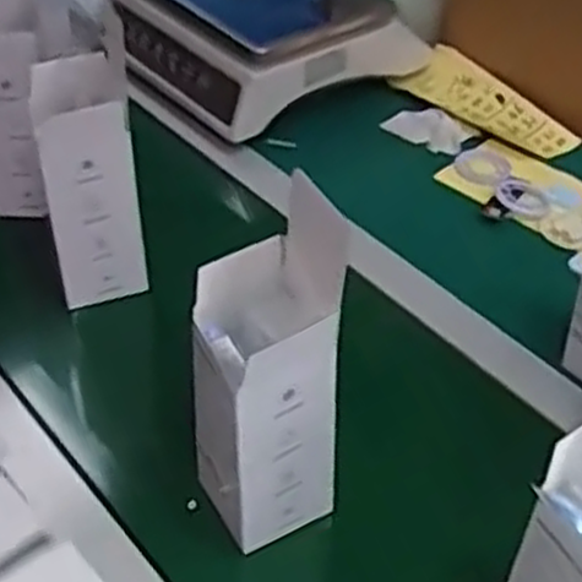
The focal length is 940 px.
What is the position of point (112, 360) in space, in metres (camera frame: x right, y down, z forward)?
(-0.181, 0.070, 0.958)

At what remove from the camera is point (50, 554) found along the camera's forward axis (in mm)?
613

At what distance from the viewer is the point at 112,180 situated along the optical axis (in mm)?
738

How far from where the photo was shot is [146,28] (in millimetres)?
1059

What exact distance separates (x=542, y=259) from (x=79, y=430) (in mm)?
493

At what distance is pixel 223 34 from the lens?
985 mm

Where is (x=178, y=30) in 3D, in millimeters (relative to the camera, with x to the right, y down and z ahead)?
(-124, -287, 1025)

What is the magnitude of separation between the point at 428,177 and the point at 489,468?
38.6 cm

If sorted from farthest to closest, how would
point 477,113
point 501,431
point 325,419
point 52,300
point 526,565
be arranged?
point 477,113 > point 52,300 > point 501,431 > point 325,419 > point 526,565

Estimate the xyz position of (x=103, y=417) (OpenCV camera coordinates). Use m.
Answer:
(-0.191, 0.129, 0.970)

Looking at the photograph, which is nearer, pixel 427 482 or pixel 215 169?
pixel 427 482

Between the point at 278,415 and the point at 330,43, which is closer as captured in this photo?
the point at 278,415

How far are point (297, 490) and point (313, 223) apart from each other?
0.185 metres

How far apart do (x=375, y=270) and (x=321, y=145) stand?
26.2cm

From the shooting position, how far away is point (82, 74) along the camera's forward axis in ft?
2.428

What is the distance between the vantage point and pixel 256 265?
0.577m

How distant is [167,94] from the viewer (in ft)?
3.165

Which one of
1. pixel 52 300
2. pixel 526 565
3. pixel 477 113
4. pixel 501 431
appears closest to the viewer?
pixel 526 565

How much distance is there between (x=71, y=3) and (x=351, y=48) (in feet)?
1.177

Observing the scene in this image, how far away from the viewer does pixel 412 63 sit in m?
1.067

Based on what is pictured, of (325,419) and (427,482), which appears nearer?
(325,419)

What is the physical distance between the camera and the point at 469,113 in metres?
1.058

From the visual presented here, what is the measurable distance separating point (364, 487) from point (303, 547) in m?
0.068
